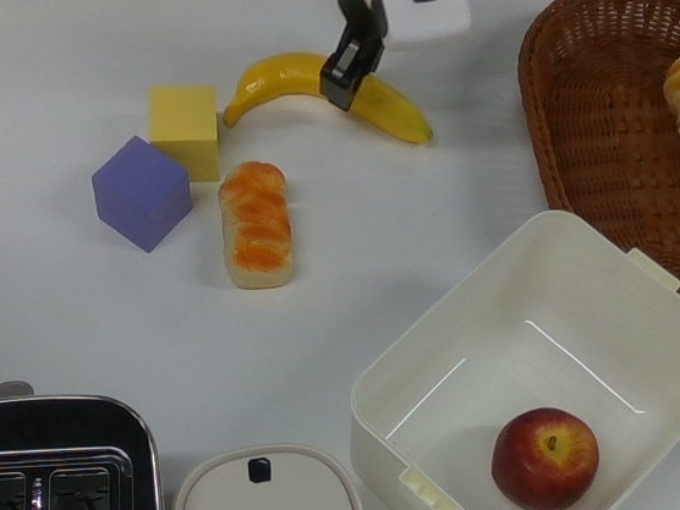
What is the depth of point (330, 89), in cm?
94.3
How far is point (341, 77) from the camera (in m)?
0.896
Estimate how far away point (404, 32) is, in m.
0.790
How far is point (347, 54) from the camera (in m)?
0.895
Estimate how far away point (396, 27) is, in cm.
78.9
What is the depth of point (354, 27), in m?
0.880
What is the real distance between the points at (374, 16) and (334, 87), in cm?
7.9
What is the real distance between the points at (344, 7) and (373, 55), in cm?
6.0
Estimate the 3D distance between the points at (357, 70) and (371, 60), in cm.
1.7
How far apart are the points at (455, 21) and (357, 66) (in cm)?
15.1
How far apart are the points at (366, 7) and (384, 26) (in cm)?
6.1
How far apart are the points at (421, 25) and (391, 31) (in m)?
0.022
